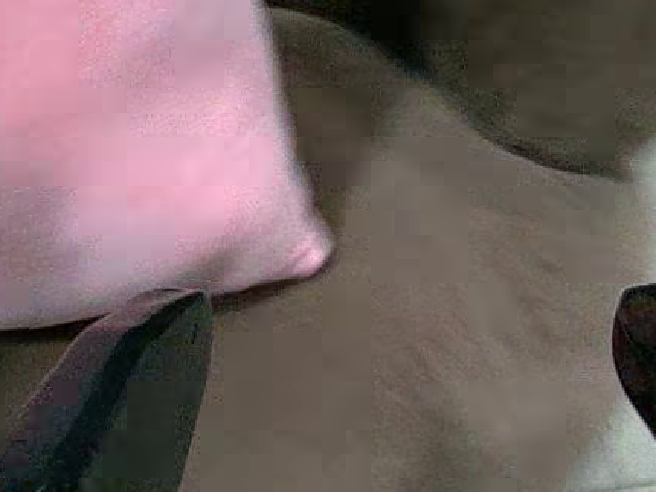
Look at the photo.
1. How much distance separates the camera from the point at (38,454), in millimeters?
62 mm.
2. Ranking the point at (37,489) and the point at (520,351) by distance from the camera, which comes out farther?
The point at (520,351).
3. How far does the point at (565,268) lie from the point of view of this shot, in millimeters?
413 mm.
